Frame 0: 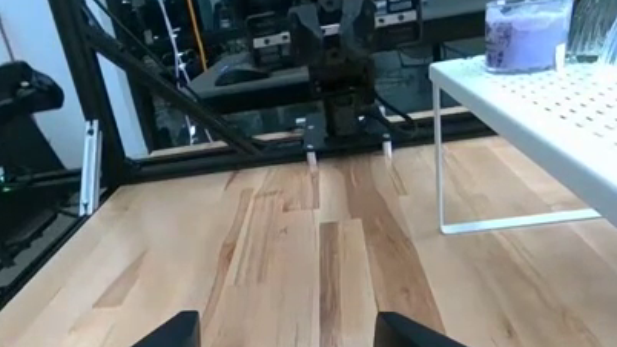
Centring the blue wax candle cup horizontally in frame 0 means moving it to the left.
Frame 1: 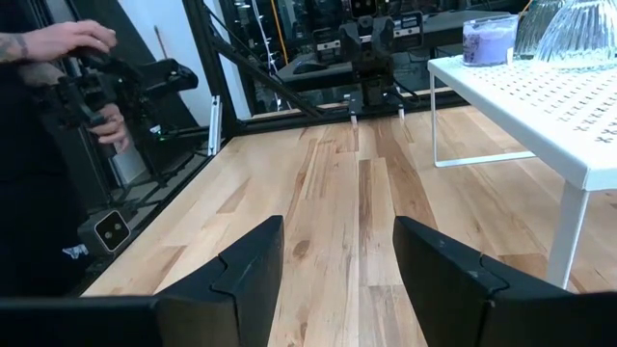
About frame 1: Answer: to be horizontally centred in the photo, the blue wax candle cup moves left.
